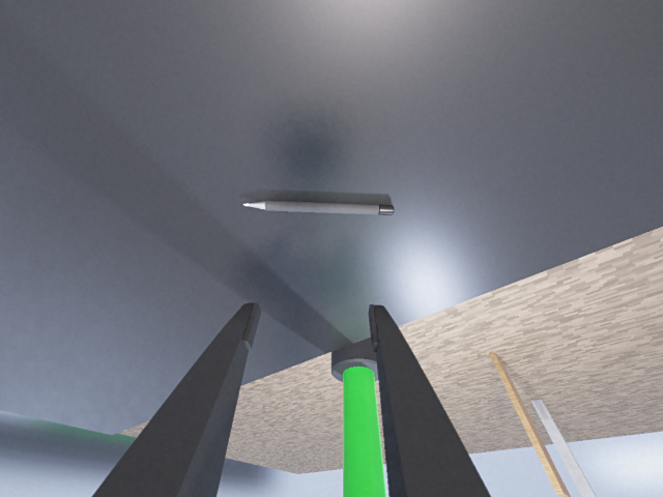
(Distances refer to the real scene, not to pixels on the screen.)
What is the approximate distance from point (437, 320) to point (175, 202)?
147.4 cm

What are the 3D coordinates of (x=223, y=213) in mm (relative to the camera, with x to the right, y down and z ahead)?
(-102, -33, 233)

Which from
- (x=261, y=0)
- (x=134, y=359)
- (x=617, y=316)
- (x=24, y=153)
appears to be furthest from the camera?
(x=617, y=316)

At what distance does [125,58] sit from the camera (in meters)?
0.16

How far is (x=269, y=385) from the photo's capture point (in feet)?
6.80

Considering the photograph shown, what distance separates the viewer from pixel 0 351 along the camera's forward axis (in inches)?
16.78

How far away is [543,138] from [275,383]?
2298mm

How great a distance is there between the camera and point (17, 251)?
0.27 meters

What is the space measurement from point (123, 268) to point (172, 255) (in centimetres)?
7.0

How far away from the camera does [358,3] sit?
0.14 meters

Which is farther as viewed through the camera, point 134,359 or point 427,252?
point 134,359

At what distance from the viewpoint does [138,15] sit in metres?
0.15

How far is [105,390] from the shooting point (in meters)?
0.53

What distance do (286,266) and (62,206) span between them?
8.49 inches

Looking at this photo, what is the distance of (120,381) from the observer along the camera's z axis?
19.55 inches

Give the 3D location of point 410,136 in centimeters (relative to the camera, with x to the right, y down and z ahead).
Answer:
(5.9, -8.4, 18.5)

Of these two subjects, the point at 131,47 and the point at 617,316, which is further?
the point at 617,316
